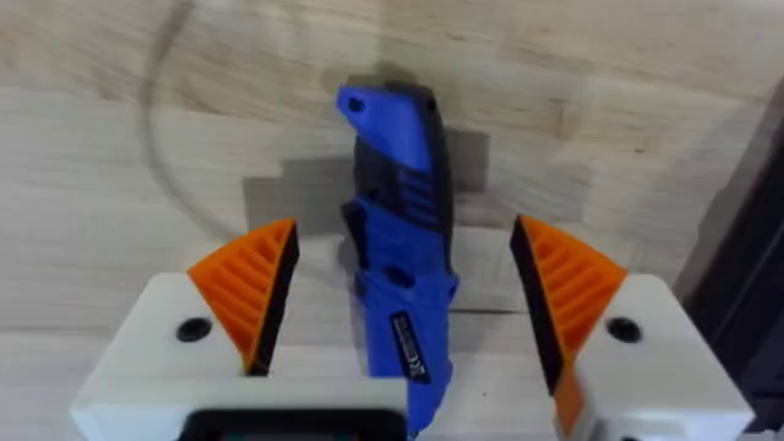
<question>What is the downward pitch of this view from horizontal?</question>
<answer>Roughly 64 degrees.</answer>
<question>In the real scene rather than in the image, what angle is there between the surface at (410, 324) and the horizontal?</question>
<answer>Roughly 6 degrees.</answer>
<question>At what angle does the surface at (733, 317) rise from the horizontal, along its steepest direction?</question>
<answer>Roughly 86 degrees.</answer>
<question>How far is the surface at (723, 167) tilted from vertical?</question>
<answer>Roughly 90 degrees.</answer>
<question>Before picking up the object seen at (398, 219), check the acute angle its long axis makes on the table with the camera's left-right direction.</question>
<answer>Roughly 84 degrees.</answer>
